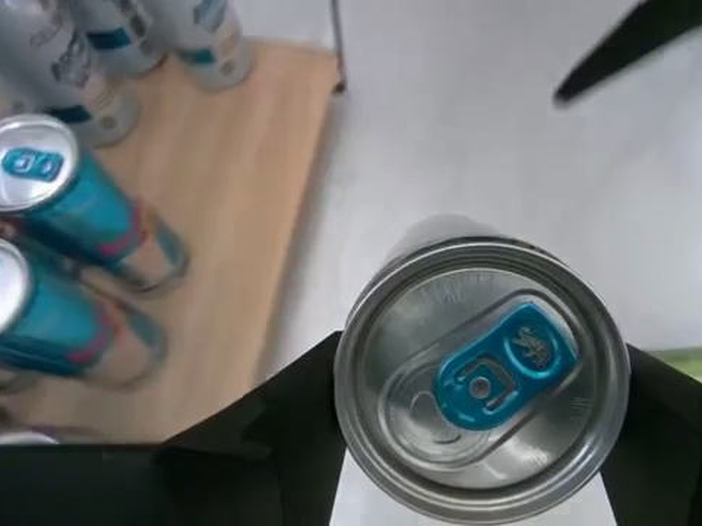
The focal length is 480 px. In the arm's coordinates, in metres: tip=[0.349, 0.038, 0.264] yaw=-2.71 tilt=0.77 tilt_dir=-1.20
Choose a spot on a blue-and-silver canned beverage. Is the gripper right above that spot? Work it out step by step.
Blue-and-silver canned beverage: pixel (31, 176)
Where the gripper would land: (454, 350)
Gap right in the picture ≈ -0.178 m
Gap up in the picture ≈ 0.096 m
Picture right, in the arm's axes = (cos(yaw), sin(yaw)) = (cos(-2.71), sin(-2.71)) = (-0.908, -0.418)
Picture up, in the arm's axes = (-sin(yaw), cos(yaw)) = (0.418, -0.908)
Move = gap right × picture right + gap up × picture up = -0.178 × (-0.908, -0.418) + 0.096 × (0.418, -0.908) = (0.202, -0.013) m
Goal = tip + move = (0.349, 0.038) + (0.202, -0.013) = (0.551, 0.025) m
Length of the move = √(0.202² + (-0.013)²) = 0.202 m
Lined up (within 0.02 m)? 0.202 ≥ 0.02, so no
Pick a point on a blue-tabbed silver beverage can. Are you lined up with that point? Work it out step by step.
Blue-tabbed silver beverage can: pixel (116, 22)
Where the gripper would land: (454, 350)
Gap right in the picture ≈ -0.222 m
Gap up in the picture ≈ 0.278 m
Picture right, in the arm's axes = (cos(yaw), sin(yaw)) = (cos(-2.71), sin(-2.71)) = (-0.908, -0.418)
Picture up, in the arm's axes = (-sin(yaw), cos(yaw)) = (0.418, -0.908)
Move = gap right × picture right + gap up × picture up = -0.222 × (-0.908, -0.418) + 0.278 × (0.418, -0.908) = (0.318, -0.160) m
Goal = tip + move = (0.349, 0.038) + (0.318, -0.160) = (0.667, -0.122) m
Length of the move = √(0.318² + (-0.160)²) = 0.356 m
Lined up (within 0.02 m)? 0.356 ≥ 0.02, so no
